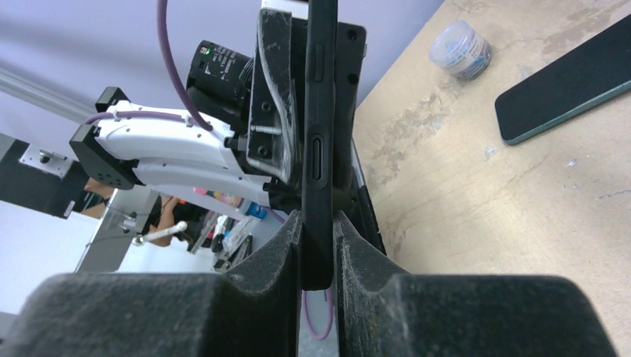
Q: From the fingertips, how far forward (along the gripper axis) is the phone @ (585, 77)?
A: ~6.8 inches
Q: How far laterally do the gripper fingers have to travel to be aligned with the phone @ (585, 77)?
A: right: 9.5 inches
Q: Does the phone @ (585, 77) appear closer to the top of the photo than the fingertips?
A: yes
